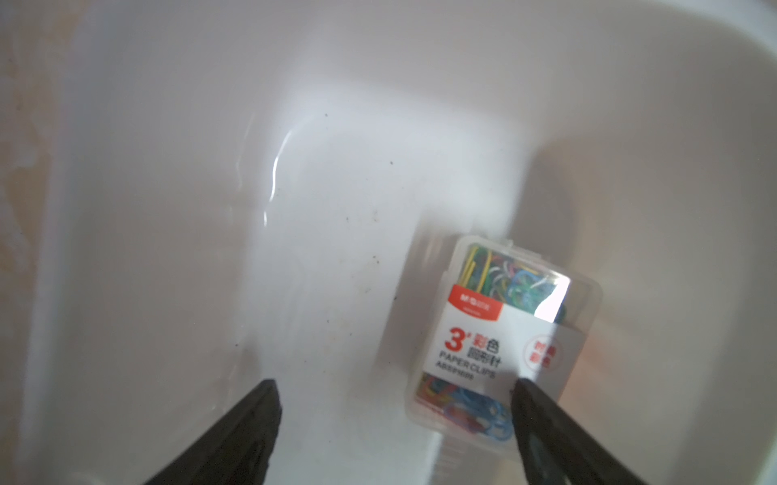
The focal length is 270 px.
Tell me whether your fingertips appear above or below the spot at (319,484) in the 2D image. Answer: In the 2D image, the fingertips are above the spot at (319,484).
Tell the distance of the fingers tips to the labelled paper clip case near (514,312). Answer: It's 4.9 cm.
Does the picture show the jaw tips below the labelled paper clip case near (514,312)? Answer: Yes.
